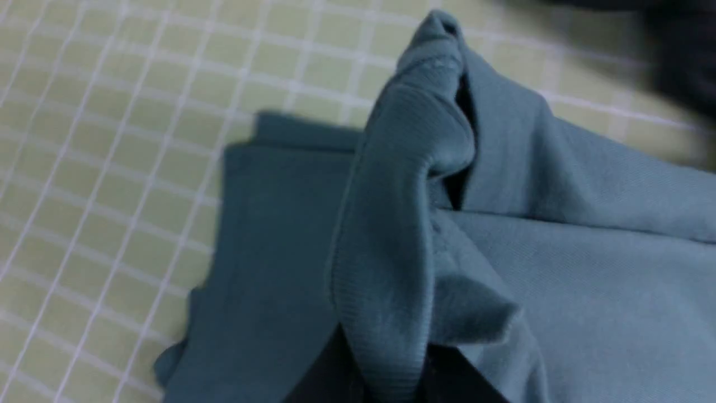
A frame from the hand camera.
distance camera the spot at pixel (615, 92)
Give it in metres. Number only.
0.336
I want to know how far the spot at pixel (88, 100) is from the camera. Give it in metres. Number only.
0.467
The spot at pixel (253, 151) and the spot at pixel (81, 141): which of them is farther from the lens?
spot at pixel (81, 141)
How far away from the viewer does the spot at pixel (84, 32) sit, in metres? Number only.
0.492
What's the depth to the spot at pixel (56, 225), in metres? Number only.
0.440
